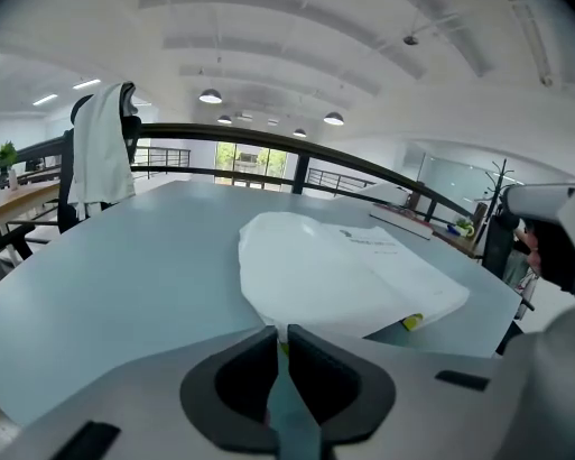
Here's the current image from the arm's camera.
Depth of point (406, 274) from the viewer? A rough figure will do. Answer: 242 mm.
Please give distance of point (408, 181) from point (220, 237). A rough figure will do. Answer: 1366 mm.
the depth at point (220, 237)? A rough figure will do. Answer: 272 mm.
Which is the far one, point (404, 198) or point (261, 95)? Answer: Point (261, 95).
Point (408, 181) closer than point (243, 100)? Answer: Yes.
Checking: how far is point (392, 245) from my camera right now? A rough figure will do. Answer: 343 mm.
